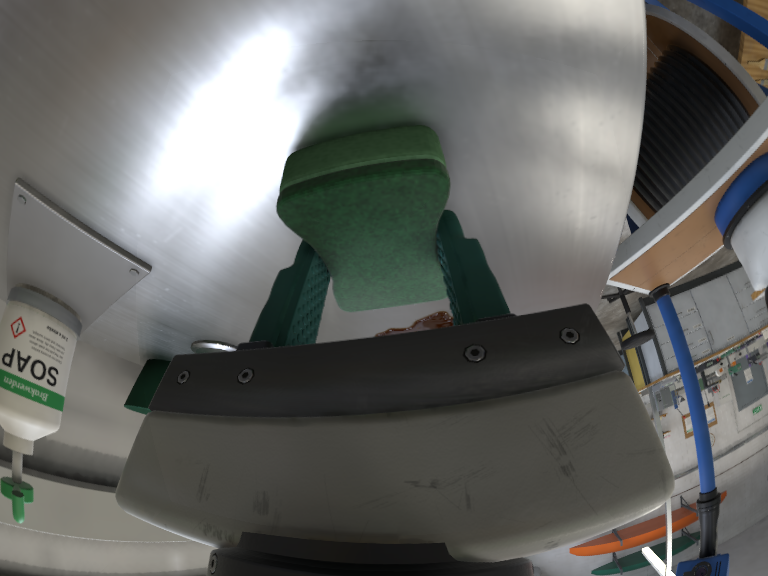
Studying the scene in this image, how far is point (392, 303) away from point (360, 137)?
0.094m

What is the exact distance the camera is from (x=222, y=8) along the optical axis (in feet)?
0.208

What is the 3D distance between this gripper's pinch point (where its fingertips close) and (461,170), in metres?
0.050

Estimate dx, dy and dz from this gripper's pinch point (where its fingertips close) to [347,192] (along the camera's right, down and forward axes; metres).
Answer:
(-0.011, -0.009, -0.047)

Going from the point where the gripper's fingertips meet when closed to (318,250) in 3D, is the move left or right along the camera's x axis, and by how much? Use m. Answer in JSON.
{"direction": "left", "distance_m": 0.026}

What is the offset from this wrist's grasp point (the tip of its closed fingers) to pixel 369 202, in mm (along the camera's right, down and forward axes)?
(-4, -6, -42)

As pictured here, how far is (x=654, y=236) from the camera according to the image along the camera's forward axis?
0.317 metres

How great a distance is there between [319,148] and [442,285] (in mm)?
91

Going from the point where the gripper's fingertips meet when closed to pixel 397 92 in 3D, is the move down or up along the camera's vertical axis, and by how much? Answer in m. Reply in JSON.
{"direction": "up", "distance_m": 0.048}

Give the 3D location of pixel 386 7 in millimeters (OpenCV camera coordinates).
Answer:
(1, -89, 72)

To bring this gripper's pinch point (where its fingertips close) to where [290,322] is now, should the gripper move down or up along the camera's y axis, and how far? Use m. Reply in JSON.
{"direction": "down", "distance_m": 0.035}

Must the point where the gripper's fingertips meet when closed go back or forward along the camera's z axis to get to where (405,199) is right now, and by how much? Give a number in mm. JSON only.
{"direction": "back", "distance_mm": 42}

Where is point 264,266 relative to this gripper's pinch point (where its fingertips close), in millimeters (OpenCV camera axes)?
(-75, 10, 41)

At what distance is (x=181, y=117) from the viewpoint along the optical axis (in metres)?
0.096

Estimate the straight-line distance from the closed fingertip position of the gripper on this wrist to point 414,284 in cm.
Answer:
2.9

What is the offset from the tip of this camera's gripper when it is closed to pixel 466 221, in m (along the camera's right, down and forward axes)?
(0.047, -0.013, 0.017)

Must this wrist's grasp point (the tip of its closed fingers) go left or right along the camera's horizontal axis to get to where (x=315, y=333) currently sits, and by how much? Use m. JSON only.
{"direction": "left", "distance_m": 0.024}

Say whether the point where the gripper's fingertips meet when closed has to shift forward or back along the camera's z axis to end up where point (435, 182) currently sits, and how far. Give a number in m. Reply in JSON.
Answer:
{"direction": "back", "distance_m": 0.049}

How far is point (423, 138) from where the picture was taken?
0.107 m

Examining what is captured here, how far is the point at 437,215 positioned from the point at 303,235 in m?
0.053
